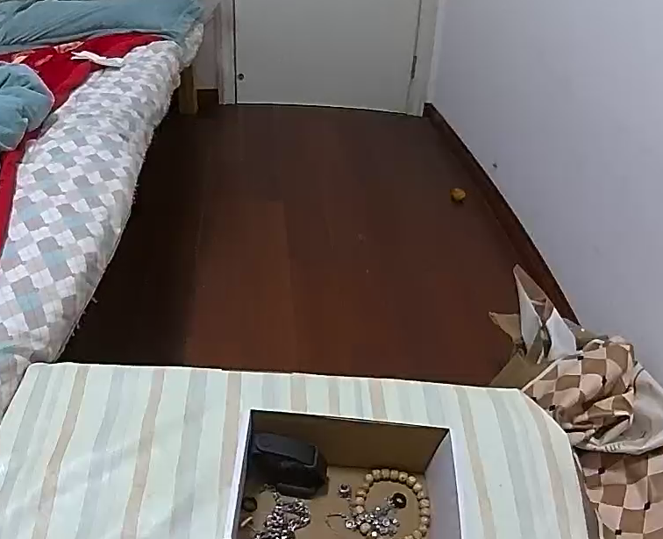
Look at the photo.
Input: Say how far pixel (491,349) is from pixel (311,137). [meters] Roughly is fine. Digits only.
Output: 1.20
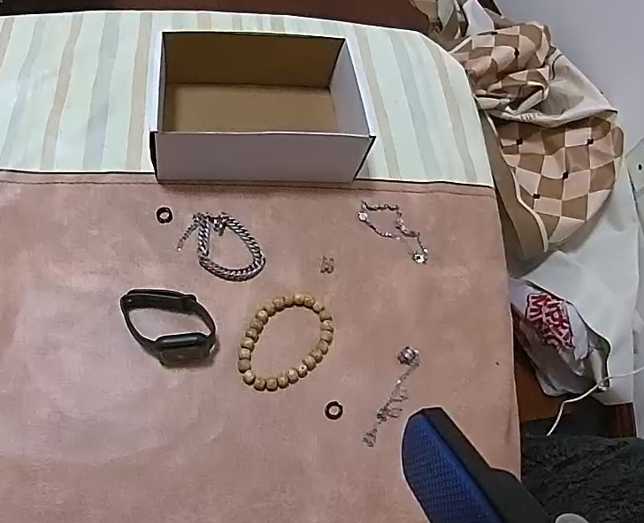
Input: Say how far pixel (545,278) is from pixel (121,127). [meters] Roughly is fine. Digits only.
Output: 0.71
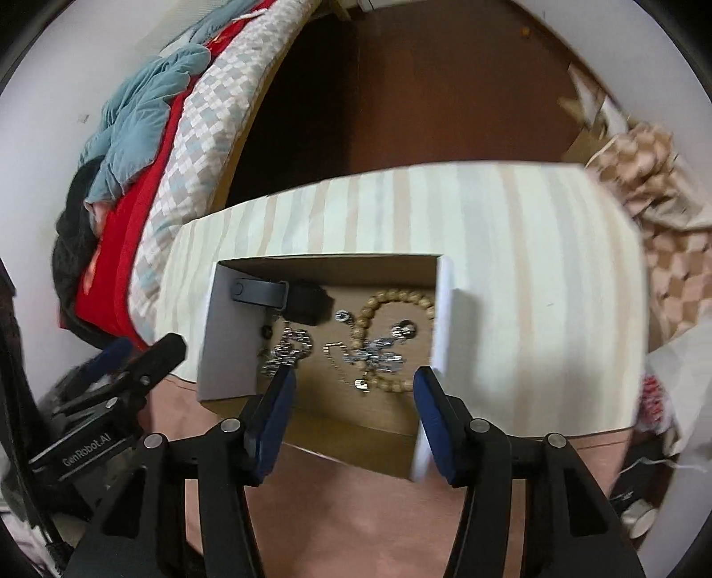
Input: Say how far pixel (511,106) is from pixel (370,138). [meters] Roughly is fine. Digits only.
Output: 0.51
